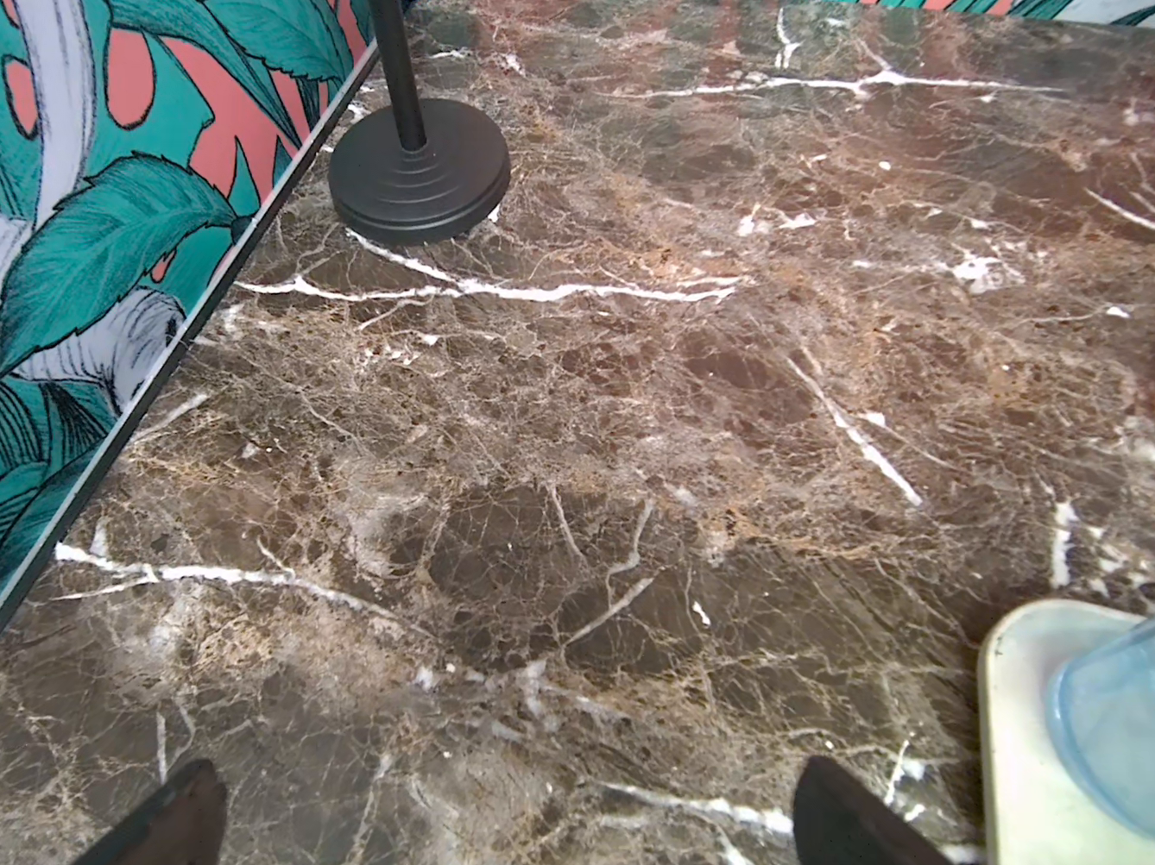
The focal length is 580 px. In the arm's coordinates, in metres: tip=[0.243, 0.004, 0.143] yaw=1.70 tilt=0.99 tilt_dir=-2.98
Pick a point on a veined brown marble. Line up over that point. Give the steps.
Veined brown marble: at (586, 407)
Spot straight below the gripper: (515, 808)
Offset right in the image ≈ 0.038 m
Offset up in the image ≈ 0.160 m
Image right, in the arm's axes = (cos(yaw), sin(yaw)) = (cos(1.70), sin(1.70)) = (-0.129, 0.992)
Image up, in the arm's axes = (-sin(yaw), cos(yaw)) = (-0.992, -0.129)
Move = offset right × image right + offset up × image up = 0.038 × (-0.129, 0.992) + 0.160 × (-0.992, -0.129) = (-0.164, 0.017) m
Target = tip + move = (0.243, 0.004) + (-0.164, 0.017) = (0.079, 0.021) m
Length of the move = √((-0.164)² + 0.017²) = 0.165 m
Lined up to begin with (within 0.02 m)? 0.165 ≥ 0.02, so no
